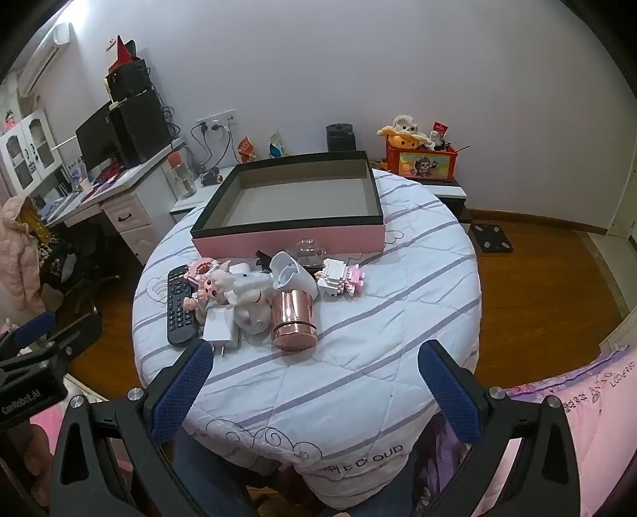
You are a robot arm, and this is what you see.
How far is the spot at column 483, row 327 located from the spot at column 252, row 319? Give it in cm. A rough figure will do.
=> 109 centimeters
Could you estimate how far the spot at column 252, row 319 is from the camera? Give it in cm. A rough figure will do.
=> 25 centimeters
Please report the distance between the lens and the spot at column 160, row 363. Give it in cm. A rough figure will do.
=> 25 centimeters
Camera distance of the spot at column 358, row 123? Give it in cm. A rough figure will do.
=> 107 centimeters
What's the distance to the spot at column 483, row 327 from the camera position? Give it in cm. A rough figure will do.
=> 91 centimeters
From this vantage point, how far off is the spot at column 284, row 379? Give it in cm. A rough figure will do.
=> 23 centimeters
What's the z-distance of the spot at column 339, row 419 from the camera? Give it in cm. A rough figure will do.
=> 20 centimeters
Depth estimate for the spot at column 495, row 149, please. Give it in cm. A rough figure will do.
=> 101 centimeters
